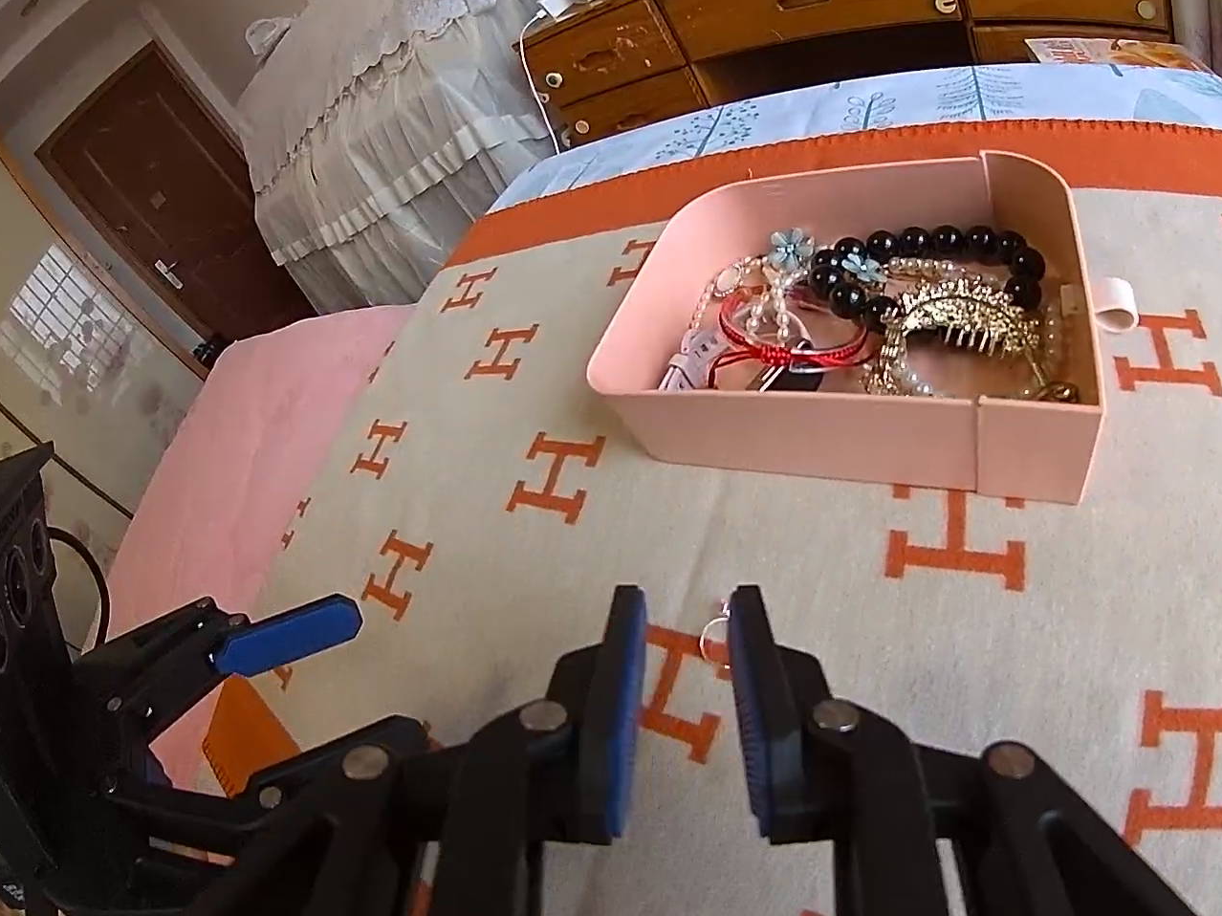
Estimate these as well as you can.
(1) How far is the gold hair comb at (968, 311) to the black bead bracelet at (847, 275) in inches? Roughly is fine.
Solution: 2
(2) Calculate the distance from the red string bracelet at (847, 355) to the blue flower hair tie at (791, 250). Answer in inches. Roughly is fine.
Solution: 3
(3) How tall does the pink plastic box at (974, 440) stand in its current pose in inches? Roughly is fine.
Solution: 2
